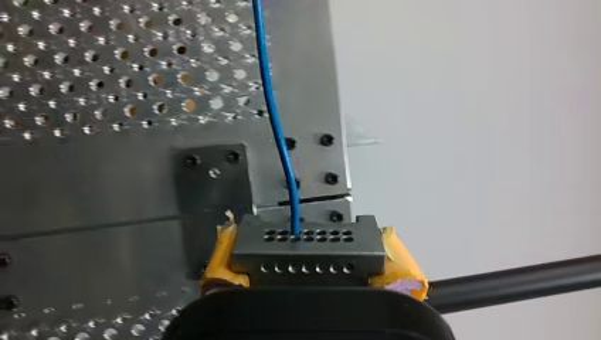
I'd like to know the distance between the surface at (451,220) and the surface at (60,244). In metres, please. 0.319m
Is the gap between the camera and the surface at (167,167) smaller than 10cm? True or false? false
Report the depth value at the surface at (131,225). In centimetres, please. 31.2cm
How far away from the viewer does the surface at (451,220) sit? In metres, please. 0.388m
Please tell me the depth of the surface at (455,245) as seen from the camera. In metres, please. 0.391m
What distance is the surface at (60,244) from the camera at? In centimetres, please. 30.7cm
